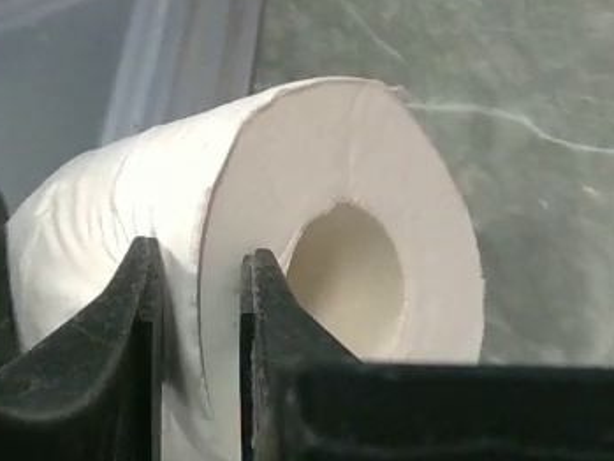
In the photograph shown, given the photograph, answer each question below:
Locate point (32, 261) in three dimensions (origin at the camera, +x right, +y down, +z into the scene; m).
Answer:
(-0.074, 0.008, 0.182)

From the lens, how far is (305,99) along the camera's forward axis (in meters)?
0.162

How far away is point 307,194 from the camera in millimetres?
160

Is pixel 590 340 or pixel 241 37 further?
pixel 241 37

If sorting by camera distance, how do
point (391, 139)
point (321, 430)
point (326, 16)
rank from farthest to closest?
point (326, 16)
point (391, 139)
point (321, 430)

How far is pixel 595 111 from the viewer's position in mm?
242

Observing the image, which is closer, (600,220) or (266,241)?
(266,241)

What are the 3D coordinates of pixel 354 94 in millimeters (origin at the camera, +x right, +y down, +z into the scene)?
(12, -34, 172)

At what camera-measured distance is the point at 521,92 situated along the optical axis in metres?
0.259

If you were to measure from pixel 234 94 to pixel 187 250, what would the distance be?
0.193 m

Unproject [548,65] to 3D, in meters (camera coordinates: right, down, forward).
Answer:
(0.088, -0.061, 0.258)

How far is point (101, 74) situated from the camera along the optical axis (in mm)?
383

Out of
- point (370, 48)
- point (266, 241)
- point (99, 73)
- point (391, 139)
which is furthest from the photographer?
point (99, 73)

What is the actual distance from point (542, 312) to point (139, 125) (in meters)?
0.214

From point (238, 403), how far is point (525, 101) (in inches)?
6.64

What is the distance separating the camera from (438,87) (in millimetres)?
276

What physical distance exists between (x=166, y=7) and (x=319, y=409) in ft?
1.232

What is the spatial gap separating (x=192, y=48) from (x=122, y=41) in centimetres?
6.1

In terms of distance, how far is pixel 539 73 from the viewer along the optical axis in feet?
0.847

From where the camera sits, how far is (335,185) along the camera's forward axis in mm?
167

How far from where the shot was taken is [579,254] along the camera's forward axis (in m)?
0.226

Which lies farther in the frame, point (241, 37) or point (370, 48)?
point (241, 37)

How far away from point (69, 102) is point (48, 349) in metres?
0.329
